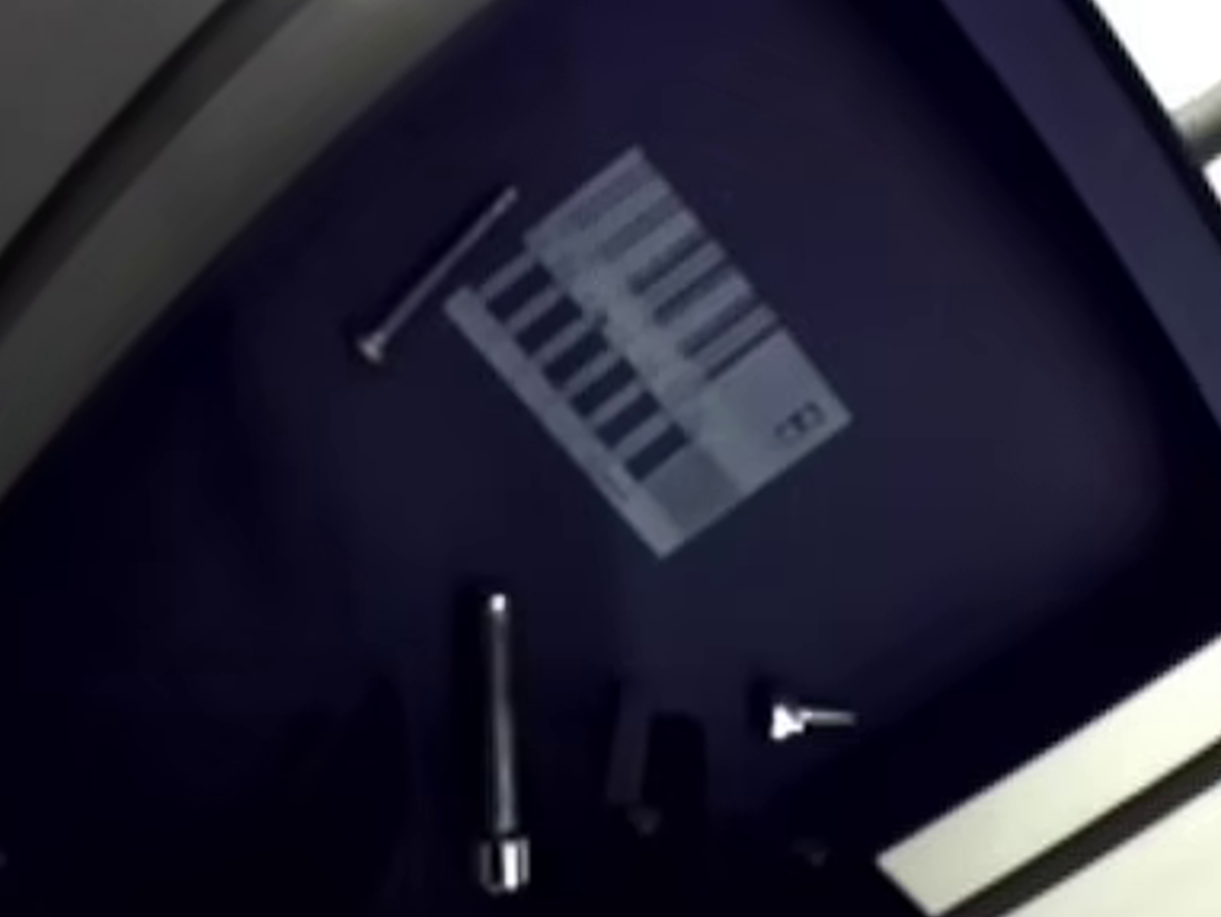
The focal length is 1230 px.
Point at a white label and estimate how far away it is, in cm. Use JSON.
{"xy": [618, 321], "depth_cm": 16.7}
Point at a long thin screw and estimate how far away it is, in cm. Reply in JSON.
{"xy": [372, 343], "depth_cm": 16.2}
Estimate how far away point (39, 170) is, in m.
0.159
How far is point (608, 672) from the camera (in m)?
0.193
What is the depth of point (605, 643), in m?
0.191
